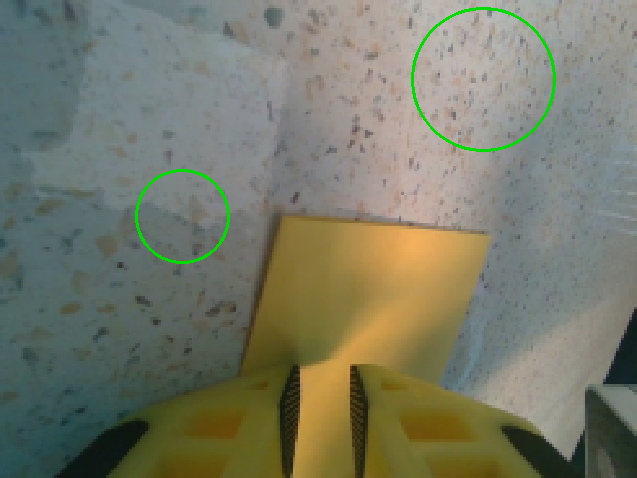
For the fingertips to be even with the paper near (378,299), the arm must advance 19 mm.
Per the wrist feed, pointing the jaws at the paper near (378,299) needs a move up.
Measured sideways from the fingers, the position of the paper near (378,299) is 15 mm to the right.
